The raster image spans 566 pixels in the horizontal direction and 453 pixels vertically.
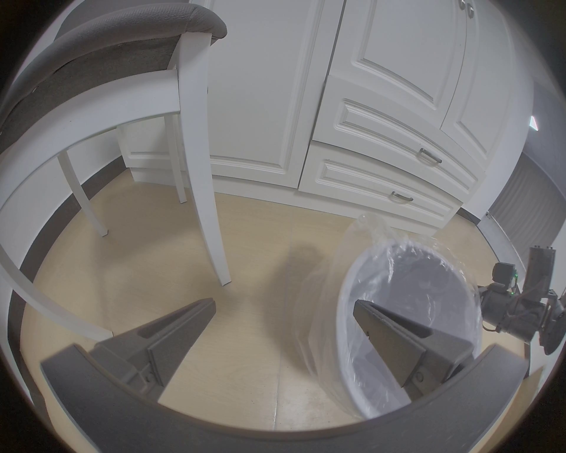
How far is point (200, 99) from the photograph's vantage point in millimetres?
101

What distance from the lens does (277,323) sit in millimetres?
305

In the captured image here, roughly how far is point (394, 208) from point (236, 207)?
2.034 ft

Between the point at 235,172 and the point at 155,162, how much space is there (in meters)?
0.358

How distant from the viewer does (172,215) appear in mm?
462

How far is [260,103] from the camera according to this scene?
0.343 meters

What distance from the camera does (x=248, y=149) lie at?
1.459 feet

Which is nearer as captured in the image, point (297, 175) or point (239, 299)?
point (239, 299)

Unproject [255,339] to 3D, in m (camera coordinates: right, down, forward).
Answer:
(-0.058, 0.236, 0.274)

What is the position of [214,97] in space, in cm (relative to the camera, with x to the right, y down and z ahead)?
(-19.4, -36.6, 33.0)

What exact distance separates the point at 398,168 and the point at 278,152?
39.8cm

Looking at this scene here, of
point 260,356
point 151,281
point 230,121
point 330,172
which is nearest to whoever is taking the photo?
point 260,356

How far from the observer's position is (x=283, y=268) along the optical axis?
40.4 centimetres

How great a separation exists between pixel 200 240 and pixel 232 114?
37.9 centimetres

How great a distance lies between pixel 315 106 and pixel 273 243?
15.90 inches

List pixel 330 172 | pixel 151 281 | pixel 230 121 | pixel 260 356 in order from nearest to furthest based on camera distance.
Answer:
pixel 260 356 < pixel 151 281 < pixel 230 121 < pixel 330 172

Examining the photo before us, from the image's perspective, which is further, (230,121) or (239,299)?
(230,121)

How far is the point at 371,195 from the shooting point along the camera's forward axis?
0.510 m

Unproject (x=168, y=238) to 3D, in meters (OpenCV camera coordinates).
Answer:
(-0.351, 0.035, 0.398)

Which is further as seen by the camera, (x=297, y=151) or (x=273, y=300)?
(x=297, y=151)

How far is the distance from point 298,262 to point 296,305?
4.80 inches

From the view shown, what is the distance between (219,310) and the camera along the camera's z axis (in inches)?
11.86

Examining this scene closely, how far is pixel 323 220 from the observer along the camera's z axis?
571mm
